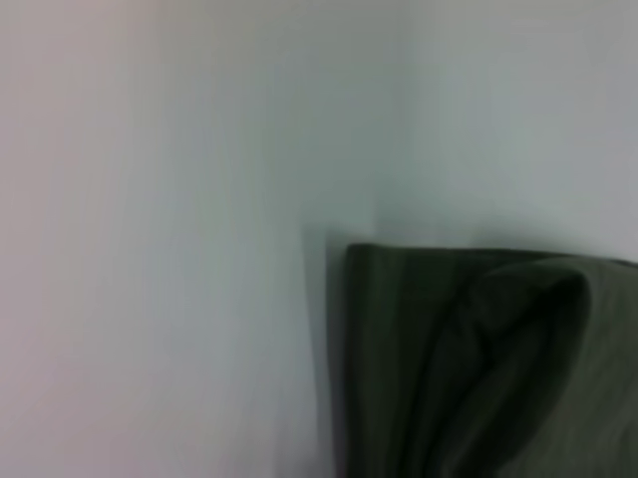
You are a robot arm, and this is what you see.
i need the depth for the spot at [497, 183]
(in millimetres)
Maybe 271 mm.
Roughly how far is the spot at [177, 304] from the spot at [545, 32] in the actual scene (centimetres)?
Close to 24.0 cm.
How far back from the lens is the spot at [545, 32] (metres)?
The spot at [545, 32] sits about 0.307 m away.
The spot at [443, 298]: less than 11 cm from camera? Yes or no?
no
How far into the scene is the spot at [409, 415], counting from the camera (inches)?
Depth: 8.4 in.
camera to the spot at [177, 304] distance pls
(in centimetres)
I'd estimate 16.9 cm.
